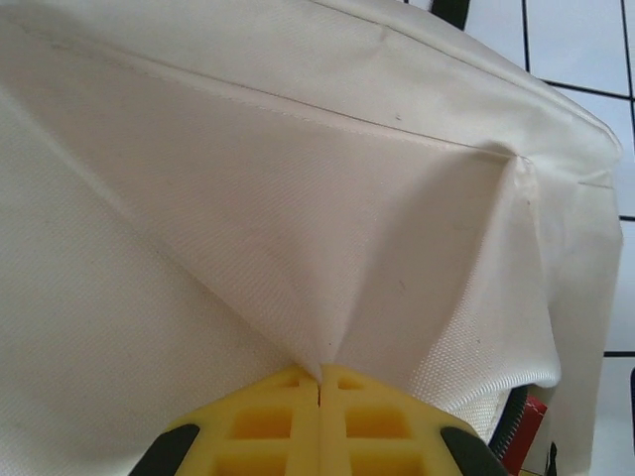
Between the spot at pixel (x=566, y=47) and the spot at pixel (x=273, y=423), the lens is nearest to the spot at pixel (x=273, y=423).
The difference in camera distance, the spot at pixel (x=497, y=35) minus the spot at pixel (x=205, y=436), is 9.0 inches.
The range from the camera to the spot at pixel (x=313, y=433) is 2.5 inches.
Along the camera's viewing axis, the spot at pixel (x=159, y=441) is 2.4 inches out.
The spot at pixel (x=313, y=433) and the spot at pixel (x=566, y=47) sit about 14.2 inches from each other.
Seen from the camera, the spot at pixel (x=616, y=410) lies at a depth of 10.6 inches.
